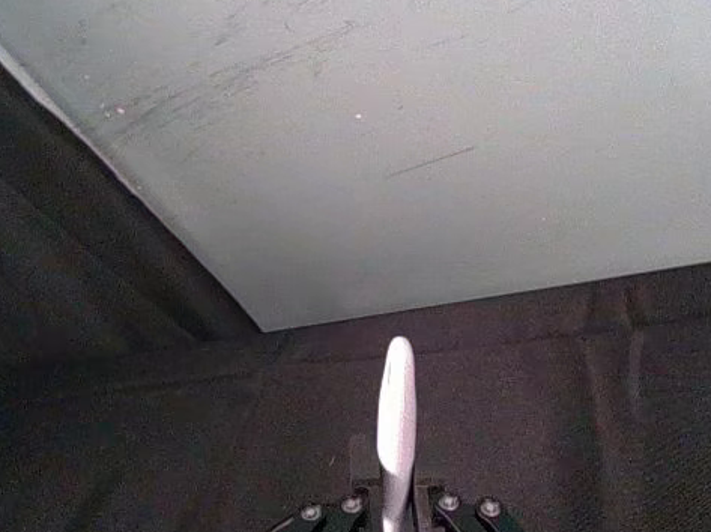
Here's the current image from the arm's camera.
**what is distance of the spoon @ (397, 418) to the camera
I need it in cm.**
15.5cm

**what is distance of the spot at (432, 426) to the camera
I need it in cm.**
36.8cm

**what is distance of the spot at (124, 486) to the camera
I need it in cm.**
49.3cm

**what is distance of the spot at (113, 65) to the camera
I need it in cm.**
76.2cm

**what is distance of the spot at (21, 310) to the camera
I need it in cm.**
87.8cm

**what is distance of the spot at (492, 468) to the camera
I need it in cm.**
33.0cm

